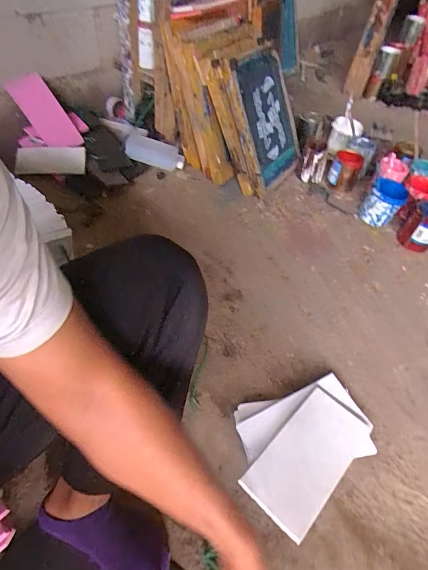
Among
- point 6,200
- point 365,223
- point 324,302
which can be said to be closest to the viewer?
point 6,200

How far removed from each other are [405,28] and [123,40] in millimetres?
1415

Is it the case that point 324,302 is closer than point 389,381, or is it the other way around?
point 389,381

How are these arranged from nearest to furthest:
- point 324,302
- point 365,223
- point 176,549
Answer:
point 176,549 < point 324,302 < point 365,223

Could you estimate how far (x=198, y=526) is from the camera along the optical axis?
402mm

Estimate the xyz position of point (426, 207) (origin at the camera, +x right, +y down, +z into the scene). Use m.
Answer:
(0.686, -0.251, 1.181)

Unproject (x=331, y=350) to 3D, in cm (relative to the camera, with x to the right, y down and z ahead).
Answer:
(30.3, 16.9, 94.5)

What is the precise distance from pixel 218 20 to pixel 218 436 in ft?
4.07

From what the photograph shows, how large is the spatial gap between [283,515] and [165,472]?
354 millimetres

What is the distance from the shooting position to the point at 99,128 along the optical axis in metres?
1.34

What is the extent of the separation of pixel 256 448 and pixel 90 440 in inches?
17.17

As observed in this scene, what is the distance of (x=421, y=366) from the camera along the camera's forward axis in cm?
91.7

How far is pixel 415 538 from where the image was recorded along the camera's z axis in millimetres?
672

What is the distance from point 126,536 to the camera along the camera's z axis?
0.61 meters

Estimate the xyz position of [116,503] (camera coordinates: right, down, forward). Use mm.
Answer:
(-166, 374, 626)

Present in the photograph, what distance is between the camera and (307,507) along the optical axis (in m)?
0.64

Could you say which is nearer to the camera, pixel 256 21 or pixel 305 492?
pixel 305 492

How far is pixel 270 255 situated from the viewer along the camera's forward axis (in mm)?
1179

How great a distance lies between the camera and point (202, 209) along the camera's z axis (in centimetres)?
132.3

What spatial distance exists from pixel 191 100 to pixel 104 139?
1.136 ft

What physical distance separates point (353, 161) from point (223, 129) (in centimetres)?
50.7

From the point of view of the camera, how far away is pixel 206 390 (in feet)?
2.73

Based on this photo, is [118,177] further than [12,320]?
Yes
